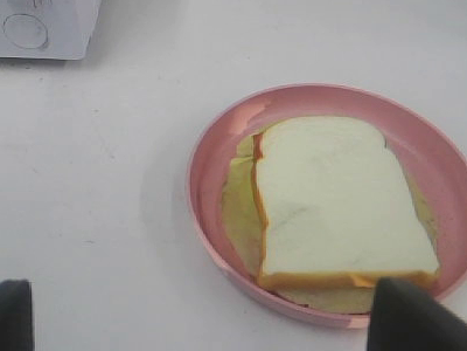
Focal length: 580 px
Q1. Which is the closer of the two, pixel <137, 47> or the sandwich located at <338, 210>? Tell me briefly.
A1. The sandwich located at <338, 210>, I think.

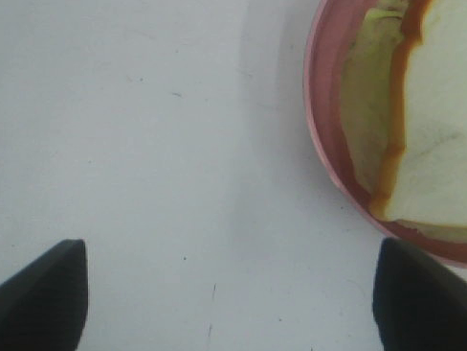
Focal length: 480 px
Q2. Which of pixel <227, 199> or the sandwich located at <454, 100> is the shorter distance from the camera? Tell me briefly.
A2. That would be the sandwich located at <454, 100>.

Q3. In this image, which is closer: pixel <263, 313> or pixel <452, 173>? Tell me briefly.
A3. Pretty sure it's pixel <452, 173>.

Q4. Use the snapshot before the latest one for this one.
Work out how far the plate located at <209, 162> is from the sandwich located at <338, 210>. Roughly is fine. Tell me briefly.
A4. Straight line: 113 millimetres.

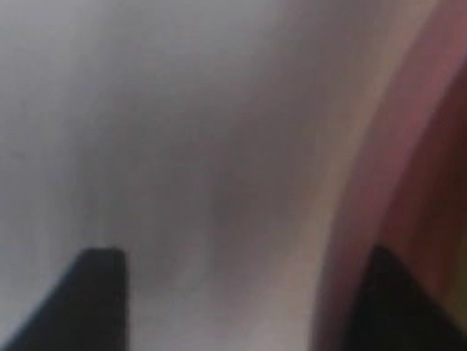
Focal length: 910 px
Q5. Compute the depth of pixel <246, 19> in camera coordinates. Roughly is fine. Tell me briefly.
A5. 123 millimetres from the camera.

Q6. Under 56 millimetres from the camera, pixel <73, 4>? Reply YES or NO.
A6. NO

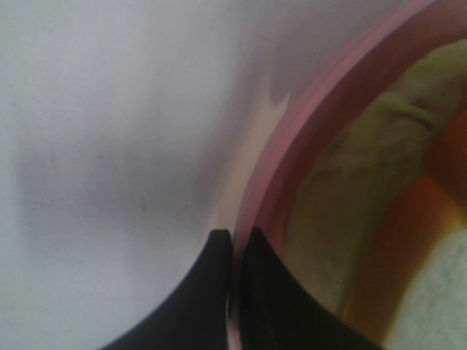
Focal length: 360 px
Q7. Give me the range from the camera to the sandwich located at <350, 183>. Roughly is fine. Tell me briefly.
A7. I'd estimate 113 millimetres.

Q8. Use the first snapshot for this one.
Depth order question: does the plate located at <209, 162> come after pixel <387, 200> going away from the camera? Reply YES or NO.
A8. YES

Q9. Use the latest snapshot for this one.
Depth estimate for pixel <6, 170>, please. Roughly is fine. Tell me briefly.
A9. Roughly 113 millimetres from the viewpoint.

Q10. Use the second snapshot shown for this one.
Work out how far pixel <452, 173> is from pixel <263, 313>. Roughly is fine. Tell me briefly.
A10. About 133 millimetres apart.

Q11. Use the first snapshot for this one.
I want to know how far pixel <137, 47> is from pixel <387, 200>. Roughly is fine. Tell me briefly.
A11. 290 millimetres

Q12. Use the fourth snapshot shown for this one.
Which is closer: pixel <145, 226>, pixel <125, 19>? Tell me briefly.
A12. Pixel <125, 19> is in front.

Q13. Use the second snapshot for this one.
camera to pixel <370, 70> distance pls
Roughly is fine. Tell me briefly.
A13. Depth: 267 millimetres.

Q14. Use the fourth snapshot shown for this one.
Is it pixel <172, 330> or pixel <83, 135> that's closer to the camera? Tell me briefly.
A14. Should be pixel <172, 330>.

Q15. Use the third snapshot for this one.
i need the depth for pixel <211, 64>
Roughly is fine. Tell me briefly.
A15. Roughly 125 millimetres from the viewpoint.

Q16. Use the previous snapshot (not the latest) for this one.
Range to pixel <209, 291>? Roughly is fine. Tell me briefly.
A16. Maybe 137 millimetres.

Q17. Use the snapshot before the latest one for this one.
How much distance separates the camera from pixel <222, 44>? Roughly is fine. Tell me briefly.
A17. Somewhere near 124 millimetres.

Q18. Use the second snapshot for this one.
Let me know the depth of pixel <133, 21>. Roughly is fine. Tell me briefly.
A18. That's 282 millimetres.

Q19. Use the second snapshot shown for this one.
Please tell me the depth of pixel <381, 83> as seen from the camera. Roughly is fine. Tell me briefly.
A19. Roughly 260 millimetres.

